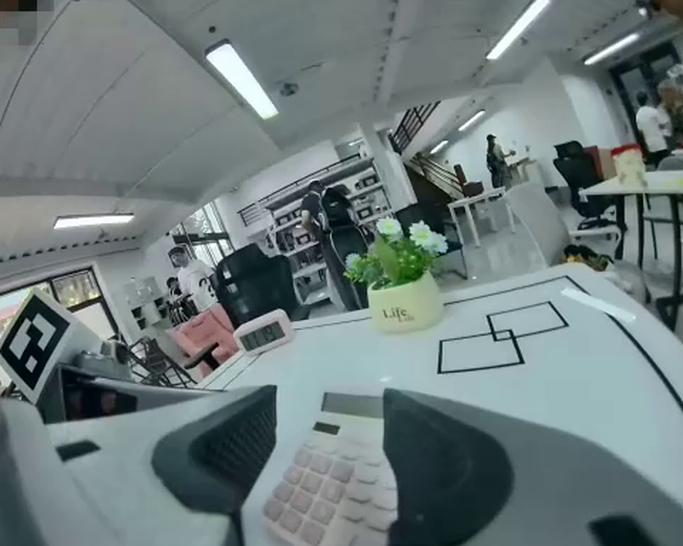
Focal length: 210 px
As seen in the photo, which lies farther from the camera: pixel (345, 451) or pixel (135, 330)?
pixel (135, 330)

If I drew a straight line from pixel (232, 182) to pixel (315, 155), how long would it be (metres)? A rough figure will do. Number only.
1.7

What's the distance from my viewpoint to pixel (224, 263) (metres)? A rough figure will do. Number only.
1.2

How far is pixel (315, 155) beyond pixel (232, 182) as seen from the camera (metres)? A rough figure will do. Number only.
0.7

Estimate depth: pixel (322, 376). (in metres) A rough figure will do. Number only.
0.3

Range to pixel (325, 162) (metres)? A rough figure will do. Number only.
4.1

